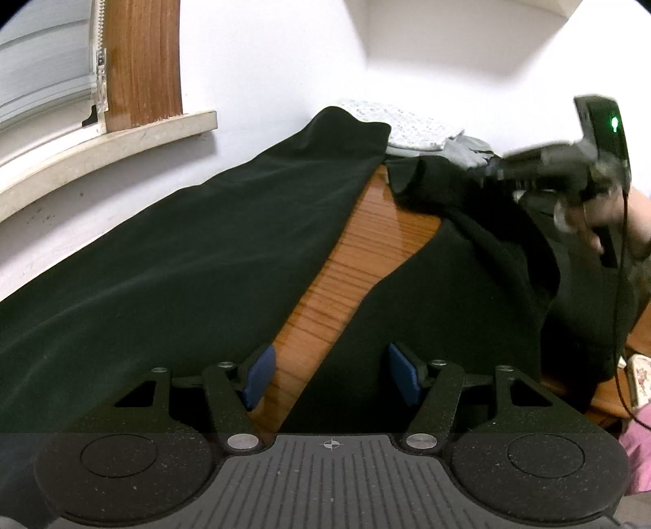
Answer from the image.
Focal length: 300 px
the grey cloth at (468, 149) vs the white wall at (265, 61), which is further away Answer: The grey cloth.
